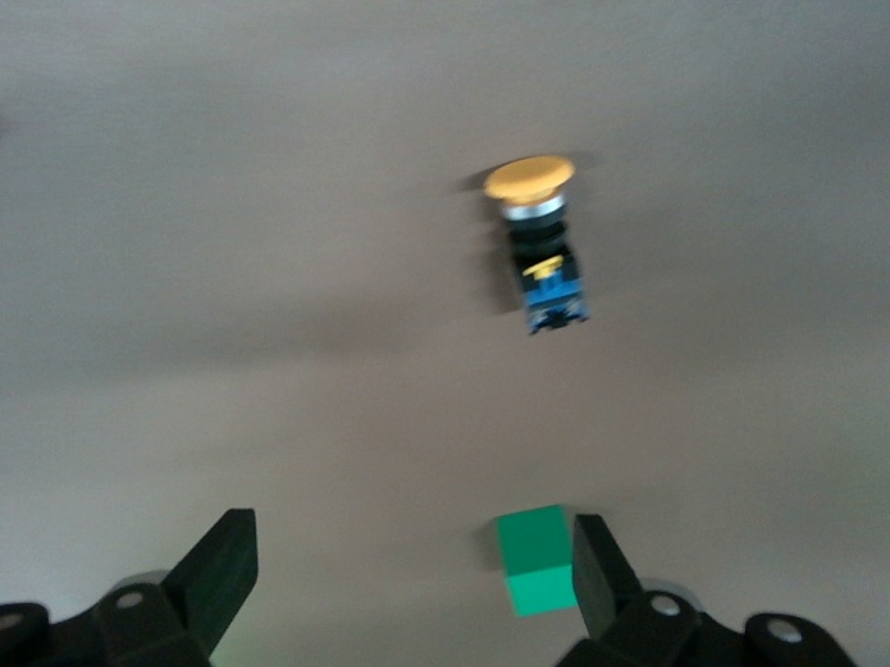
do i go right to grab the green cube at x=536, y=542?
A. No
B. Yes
B
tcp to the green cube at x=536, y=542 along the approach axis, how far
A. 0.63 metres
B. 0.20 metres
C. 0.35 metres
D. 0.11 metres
B
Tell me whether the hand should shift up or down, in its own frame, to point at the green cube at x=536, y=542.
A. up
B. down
B
